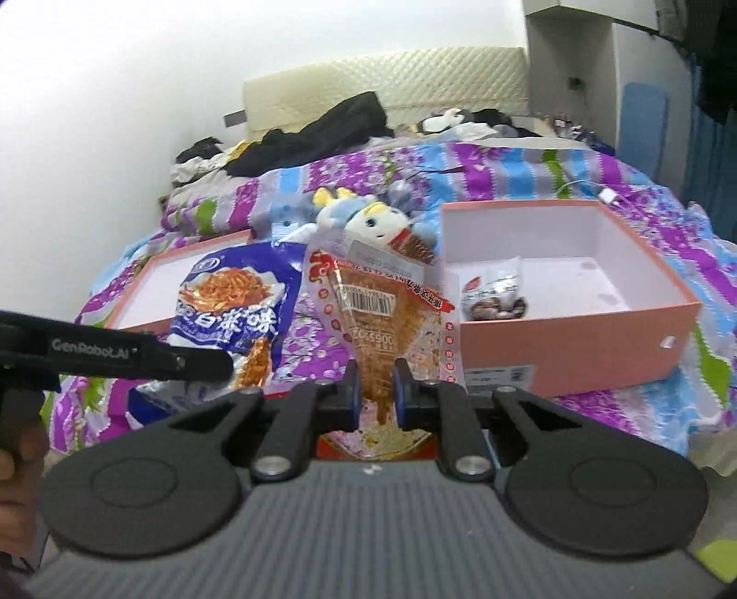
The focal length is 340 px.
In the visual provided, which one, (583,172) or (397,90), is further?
(397,90)

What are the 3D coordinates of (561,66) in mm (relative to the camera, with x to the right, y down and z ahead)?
(1236, -1452, 1663)

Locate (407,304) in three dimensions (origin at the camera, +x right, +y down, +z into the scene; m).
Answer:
(0.016, 0.009, 0.160)

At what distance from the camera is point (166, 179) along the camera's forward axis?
5.824 ft

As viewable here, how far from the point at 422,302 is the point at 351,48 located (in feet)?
7.26

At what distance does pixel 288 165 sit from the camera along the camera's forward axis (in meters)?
1.07

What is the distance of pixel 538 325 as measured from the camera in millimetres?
288

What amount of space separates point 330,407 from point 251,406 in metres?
0.02

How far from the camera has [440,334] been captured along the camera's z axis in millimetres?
163

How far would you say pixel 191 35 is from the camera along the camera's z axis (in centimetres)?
166.4

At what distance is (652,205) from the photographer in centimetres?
68.8

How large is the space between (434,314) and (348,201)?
0.57 metres

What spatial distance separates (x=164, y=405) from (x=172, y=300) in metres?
0.60

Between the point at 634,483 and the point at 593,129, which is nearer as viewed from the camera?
the point at 634,483

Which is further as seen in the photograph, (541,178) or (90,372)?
(541,178)

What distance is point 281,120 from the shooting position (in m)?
1.96

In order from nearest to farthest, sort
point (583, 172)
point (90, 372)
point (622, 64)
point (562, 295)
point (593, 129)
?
1. point (90, 372)
2. point (562, 295)
3. point (583, 172)
4. point (622, 64)
5. point (593, 129)

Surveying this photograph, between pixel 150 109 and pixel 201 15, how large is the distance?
0.83m

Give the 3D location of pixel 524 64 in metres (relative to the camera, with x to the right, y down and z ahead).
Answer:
(0.958, -1.413, 1.693)

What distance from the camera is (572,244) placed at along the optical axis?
0.57 m

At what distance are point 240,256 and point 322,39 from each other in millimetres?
2153

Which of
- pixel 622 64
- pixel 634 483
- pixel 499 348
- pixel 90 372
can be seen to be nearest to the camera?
pixel 634 483

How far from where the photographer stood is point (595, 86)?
1544 mm
